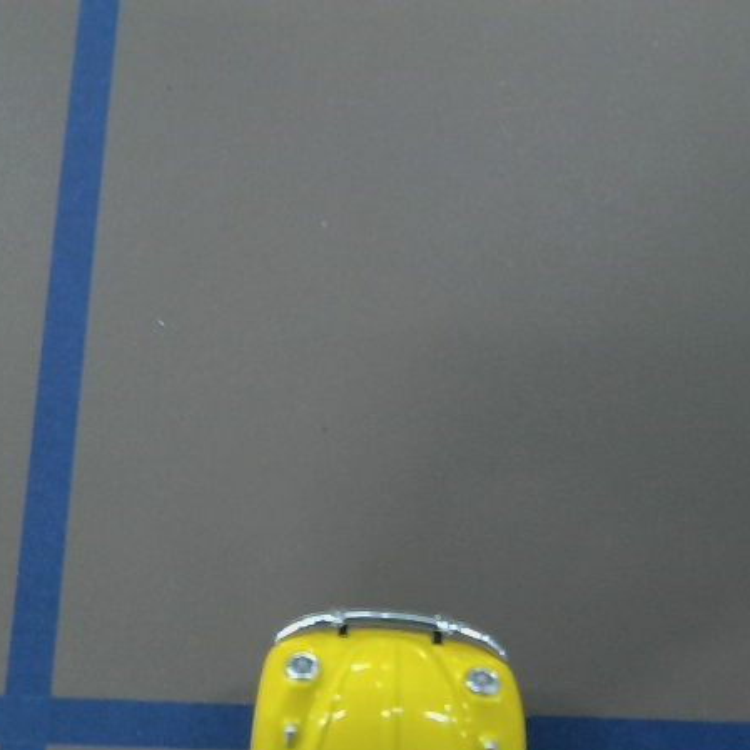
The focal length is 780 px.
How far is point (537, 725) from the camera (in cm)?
17.5
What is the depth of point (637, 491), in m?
0.186
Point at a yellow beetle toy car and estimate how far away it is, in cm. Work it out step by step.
Pixel: (385, 705)
Endpoints: (256, 705), (521, 705)
Apparent span = 521 - 256 = 265 px
True span ≈ 4.6 cm
Distance = focal length × true span / apparent span = 780 × 4.6 / 265 = 13.5 cm
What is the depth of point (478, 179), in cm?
20.4
